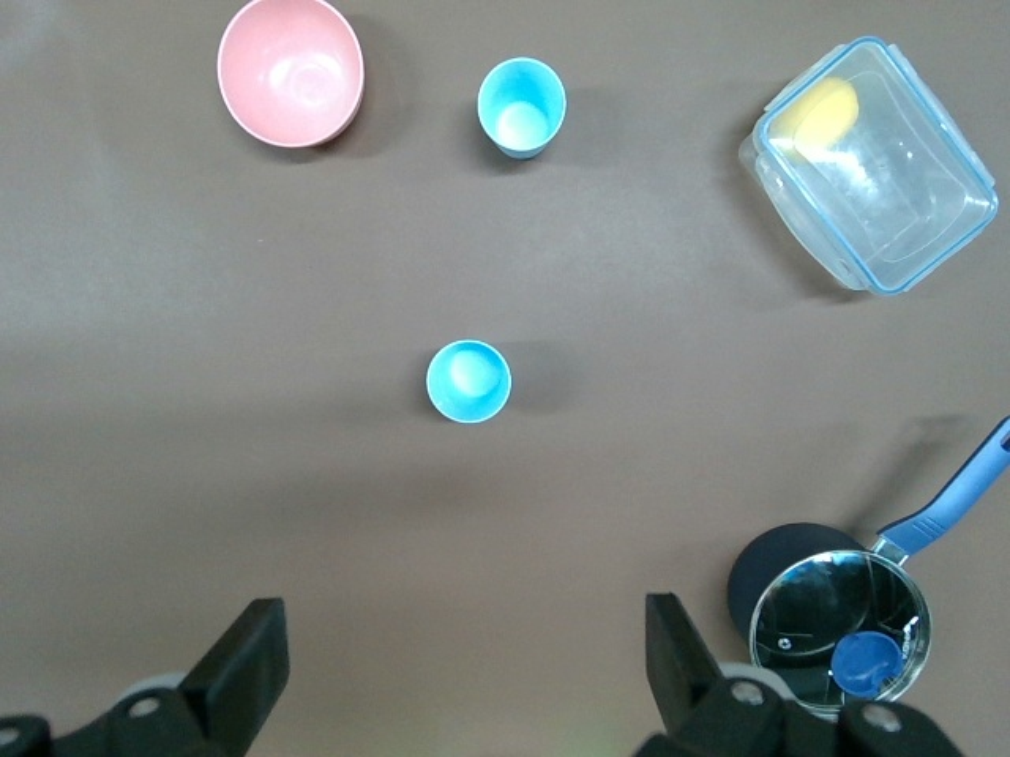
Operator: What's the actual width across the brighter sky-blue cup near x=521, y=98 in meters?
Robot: 0.08 meters
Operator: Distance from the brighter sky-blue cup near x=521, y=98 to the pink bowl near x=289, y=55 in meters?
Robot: 0.23 meters
